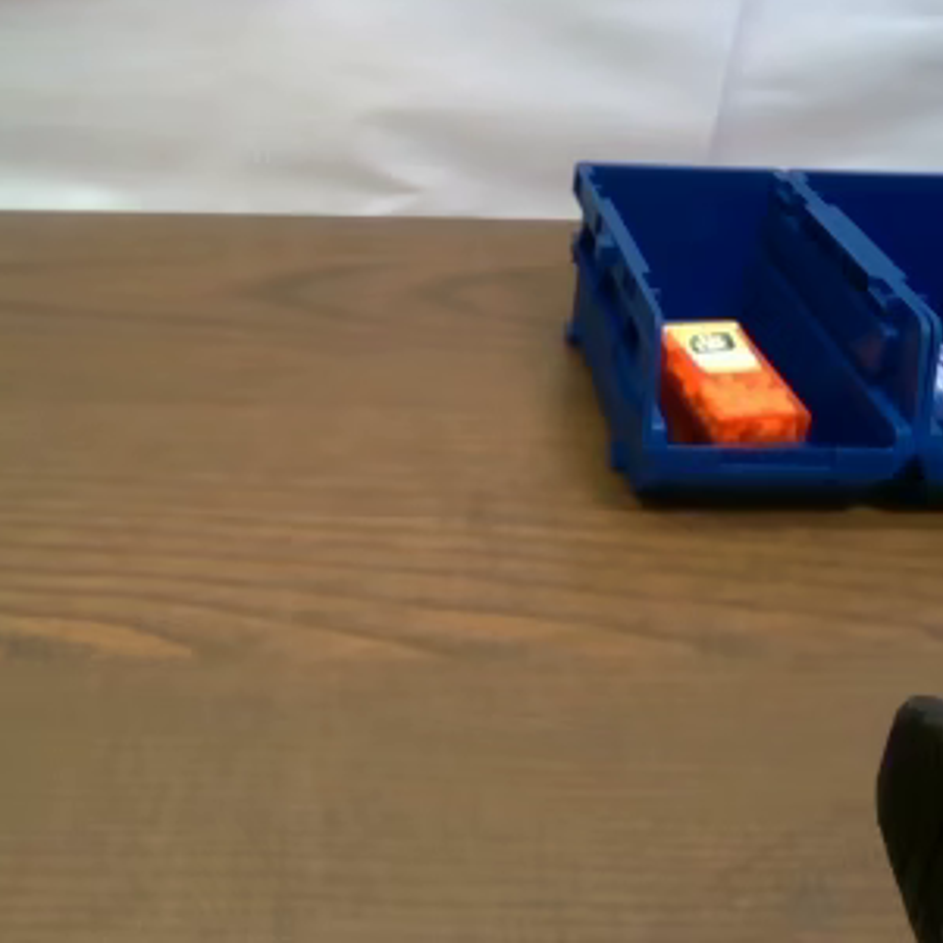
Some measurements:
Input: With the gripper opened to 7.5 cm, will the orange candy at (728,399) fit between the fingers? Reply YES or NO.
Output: YES
